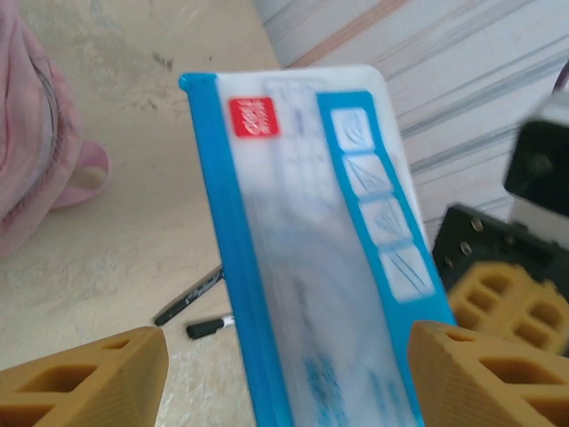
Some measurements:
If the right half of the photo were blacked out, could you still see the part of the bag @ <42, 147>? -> yes
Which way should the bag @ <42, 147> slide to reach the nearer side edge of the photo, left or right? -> left
